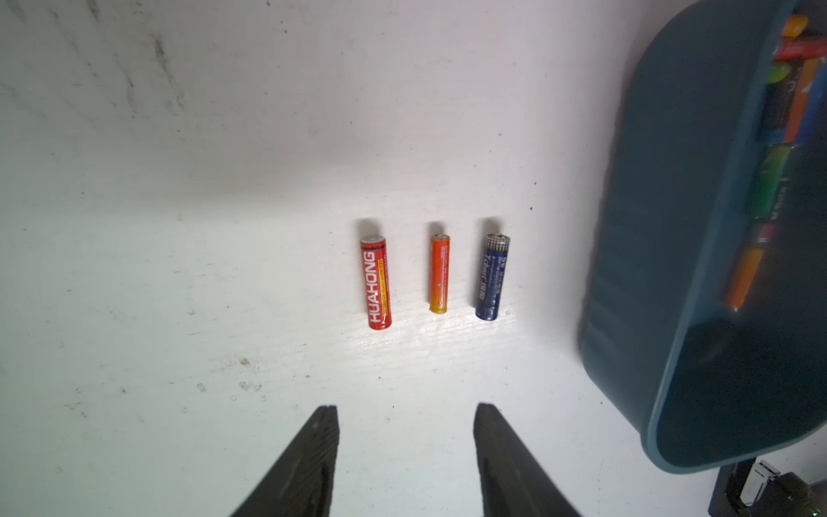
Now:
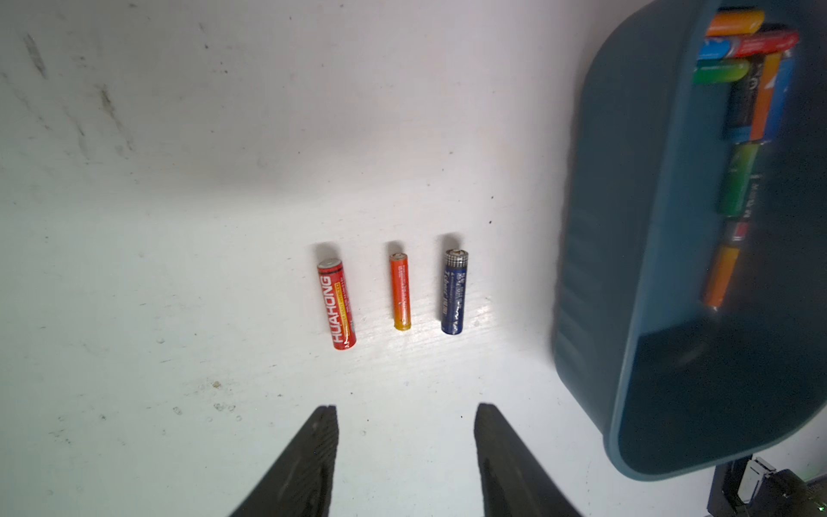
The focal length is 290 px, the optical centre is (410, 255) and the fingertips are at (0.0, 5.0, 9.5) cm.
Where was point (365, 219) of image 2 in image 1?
[410, 196]
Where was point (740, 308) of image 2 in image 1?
[762, 309]
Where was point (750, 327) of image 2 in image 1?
[771, 328]
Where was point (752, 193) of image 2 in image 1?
[780, 195]
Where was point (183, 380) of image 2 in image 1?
[210, 355]
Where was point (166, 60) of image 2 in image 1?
[225, 13]
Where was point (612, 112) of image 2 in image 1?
[668, 101]
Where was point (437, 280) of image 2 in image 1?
[475, 264]
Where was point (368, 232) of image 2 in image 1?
[411, 210]
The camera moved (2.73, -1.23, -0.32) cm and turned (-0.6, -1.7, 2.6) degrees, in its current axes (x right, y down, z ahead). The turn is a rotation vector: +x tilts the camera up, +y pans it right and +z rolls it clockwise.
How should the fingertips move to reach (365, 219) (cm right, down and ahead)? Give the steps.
In image 1: (410, 196)
Lens distortion: small
Without the rotation = (410, 196) rotated by (0.6, 1.7, -2.6) degrees = (416, 193)
Disparity in x = 416 - 365 = 51 px
Pixels from centre = 416 - 410 = 6 px
Depth = (focal length × move right - pixels from centre × move ahead) / disparity = (290 × 2.73 - 6 × (-0.32)) / 51 = (791.7 - (-1.92)) / 51 = 793.62 / 51 = 15.6 cm
Right of the camera = (x - centre x) × depth / focal length = (365 - 410) × 15.6 / 290 = -2.4 cm
Down from the camera = (y - centre y) × depth / focal length = (219 - 255) × 15.6 / 290 = -1.9 cm
Offset = (right, down, depth) - fingertips = (-2.4, -1.9, 15.6) - (0.0, 5.0, 9.5) = (-2.4, -6.9, 6.1) cm
Between the fingers? no
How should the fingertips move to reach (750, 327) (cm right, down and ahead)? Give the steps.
In image 1: (771, 328)
Lens distortion: small
Without the rotation = (771, 328) rotated by (0.6, 1.7, -2.6) degrees = (796, 310)
Disparity in x = 796 - 750 = 46 px
Pixels from centre = 796 - 410 = 386 px
Depth = (focal length × move right - pixels from centre × move ahead) / disparity = (290 × 2.73 - 386 × (-0.32)) / 46 = (791.7 - (-123.52)) / 46 = 915.22 / 46 = 19.9 cm
Right of the camera ≈ 23.5 cm
Down from the camera ≈ 4.6 cm
Offset = (right, down, depth) - fingertips = (23.5, 4.6, 19.9) - (0.0, 5.0, 9.5) = (23.5, -0.4, 10.4) cm
Between the fingers? no
